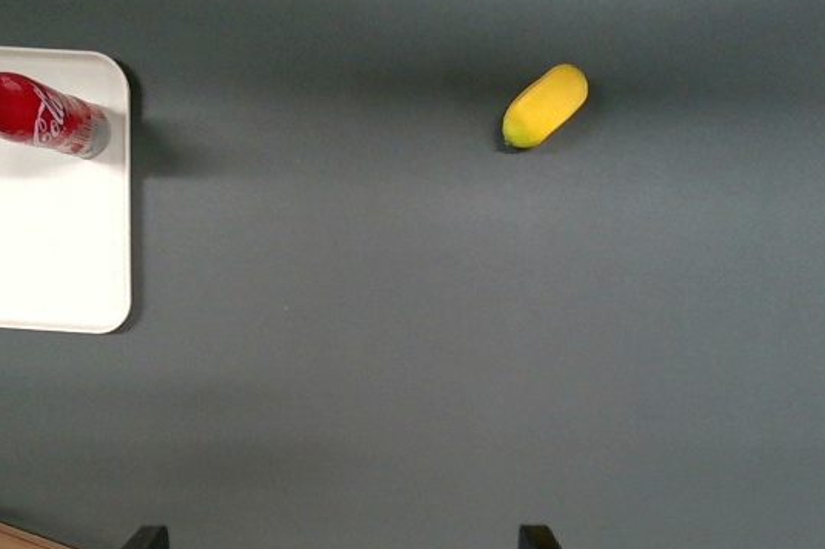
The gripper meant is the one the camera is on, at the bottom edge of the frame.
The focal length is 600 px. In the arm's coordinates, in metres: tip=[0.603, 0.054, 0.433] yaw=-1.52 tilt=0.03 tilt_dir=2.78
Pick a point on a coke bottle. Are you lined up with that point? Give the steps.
Coke bottle: at (26, 113)
Where the gripper would land: (372, 318)
Gap right in the image ≈ -0.258 m
Gap up in the image ≈ 0.178 m
Image right, in the arm's axes = (cos(yaw), sin(yaw)) = (cos(-1.52), sin(-1.52)) = (0.051, -0.999)
Image up, in the arm's axes = (-sin(yaw), cos(yaw)) = (0.999, 0.051)
Move = gap right × image right + gap up × image up = -0.258 × (0.051, -0.999) + 0.178 × (0.999, 0.051) = (0.165, 0.267) m
Goal = tip + move = (0.603, 0.054) + (0.165, 0.267) = (0.768, 0.321) m
Distance to move = √(0.165² + 0.267²) = 0.314 m
Lined up (within 0.02 m)? 0.314 ≥ 0.02, so no
